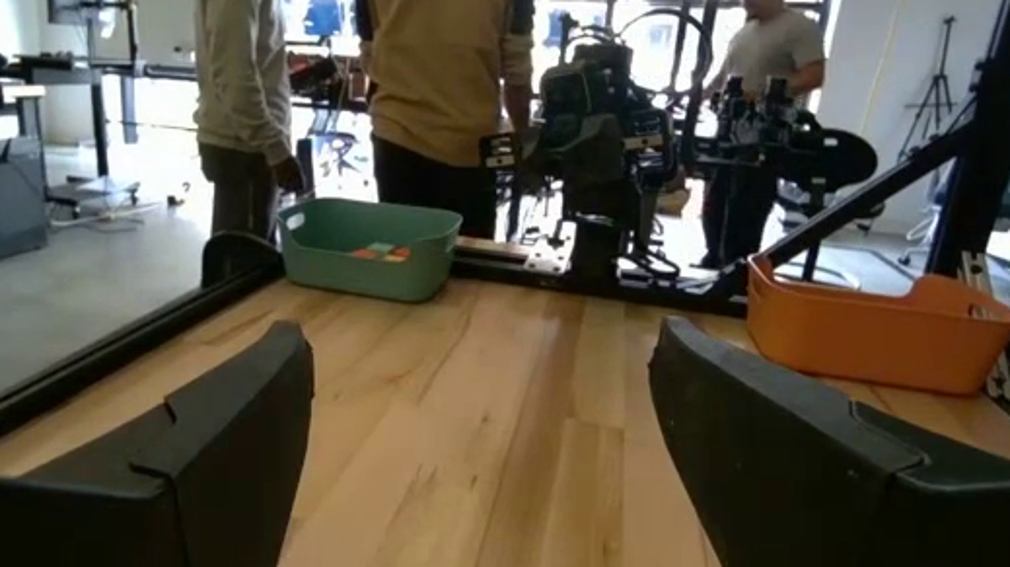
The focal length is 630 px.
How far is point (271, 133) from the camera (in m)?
1.434
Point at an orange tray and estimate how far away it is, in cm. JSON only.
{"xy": [925, 338], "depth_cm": 54.9}
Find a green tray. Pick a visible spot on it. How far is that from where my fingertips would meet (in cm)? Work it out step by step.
Where the fingertips would meet: at (480, 354), depth ≈ 11.0 cm
Green tray: at (327, 226), depth ≈ 83.4 cm
Forward = object depth − fingertip depth = 83.4 − 11.0 = 72.4 cm
Right of the fingertips ≈ -13.4 cm
Down from the fingertips ≈ -4.1 cm
Total distance = √(forward² + right² + down²) = √(72.4² + (-13.4)² + (-4.1)²) = 73.7 cm
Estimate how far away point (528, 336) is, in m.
0.605
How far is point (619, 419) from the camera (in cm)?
46.6
